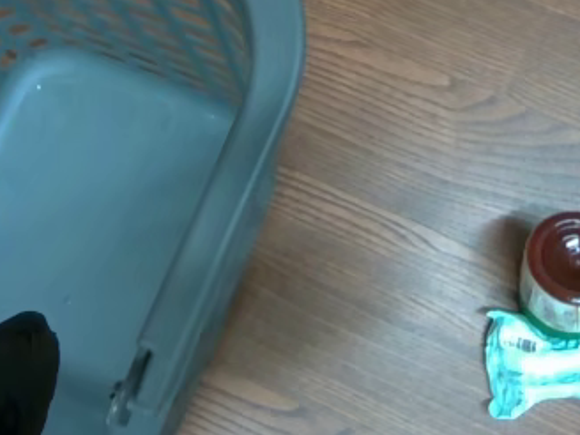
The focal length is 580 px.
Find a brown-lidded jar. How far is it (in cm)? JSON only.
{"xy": [577, 266], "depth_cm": 36.3}
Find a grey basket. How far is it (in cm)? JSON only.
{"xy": [46, 23], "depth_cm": 41.1}
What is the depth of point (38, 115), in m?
0.453
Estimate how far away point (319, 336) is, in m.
0.444
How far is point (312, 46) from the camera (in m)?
0.485
